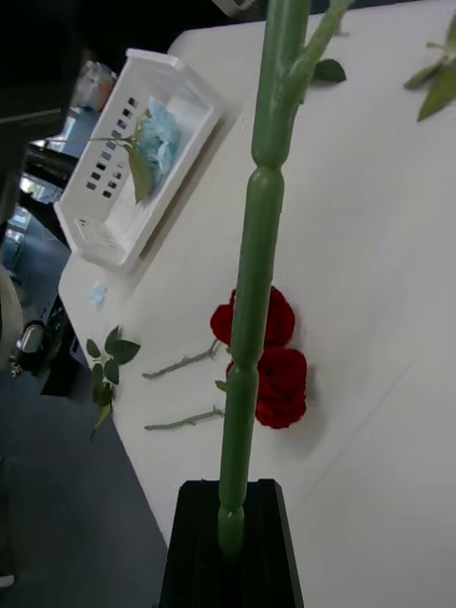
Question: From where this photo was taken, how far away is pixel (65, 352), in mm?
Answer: 2419 mm

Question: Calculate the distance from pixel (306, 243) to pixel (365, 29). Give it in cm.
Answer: 29.1 cm

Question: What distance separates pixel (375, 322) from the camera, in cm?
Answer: 36.6 cm

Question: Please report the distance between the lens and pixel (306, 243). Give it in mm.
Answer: 453 mm

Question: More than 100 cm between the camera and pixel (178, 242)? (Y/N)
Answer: N

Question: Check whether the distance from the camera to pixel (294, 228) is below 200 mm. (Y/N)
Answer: N

